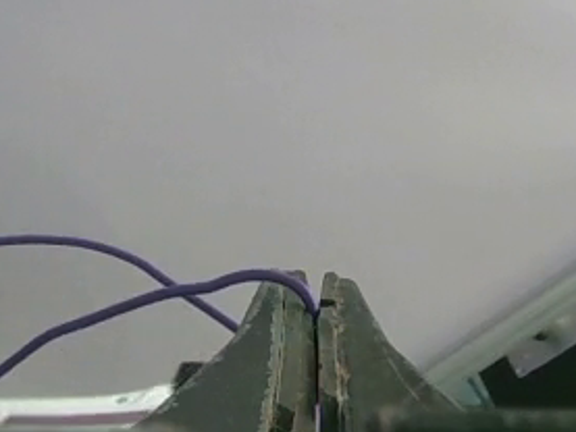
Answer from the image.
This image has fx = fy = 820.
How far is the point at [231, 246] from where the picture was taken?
about 83.6 cm
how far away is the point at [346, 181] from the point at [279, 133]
about 8.0 cm
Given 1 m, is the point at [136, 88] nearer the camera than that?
yes
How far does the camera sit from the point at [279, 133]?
about 78.5 cm
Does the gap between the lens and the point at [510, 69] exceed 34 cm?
yes
